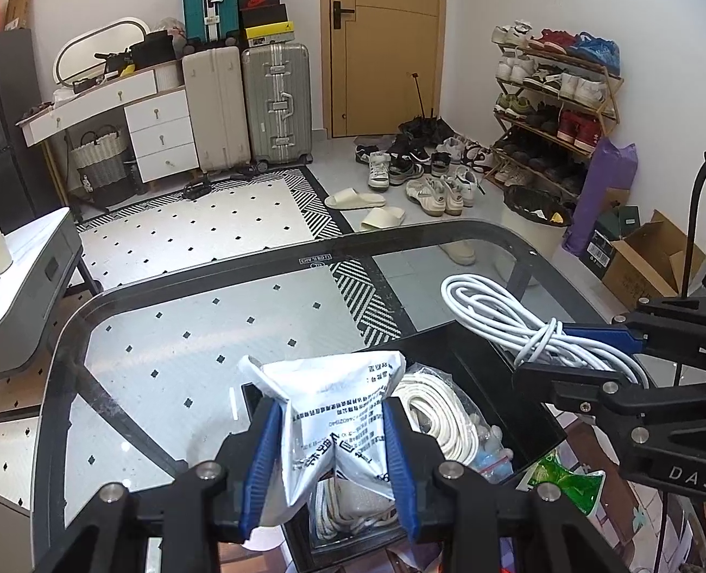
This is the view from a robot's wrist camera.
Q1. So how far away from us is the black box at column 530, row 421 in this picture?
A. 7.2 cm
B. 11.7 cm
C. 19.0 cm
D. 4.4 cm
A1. C.

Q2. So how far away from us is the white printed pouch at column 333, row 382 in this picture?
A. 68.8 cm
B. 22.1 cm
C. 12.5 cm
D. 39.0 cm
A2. C.

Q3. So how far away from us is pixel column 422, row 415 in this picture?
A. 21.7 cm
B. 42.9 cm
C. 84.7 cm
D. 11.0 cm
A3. A.

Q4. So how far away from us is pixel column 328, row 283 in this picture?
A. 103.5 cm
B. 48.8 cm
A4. A.

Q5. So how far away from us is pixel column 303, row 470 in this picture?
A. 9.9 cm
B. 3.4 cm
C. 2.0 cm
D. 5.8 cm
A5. A.

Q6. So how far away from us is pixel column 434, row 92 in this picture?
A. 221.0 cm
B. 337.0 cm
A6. A.

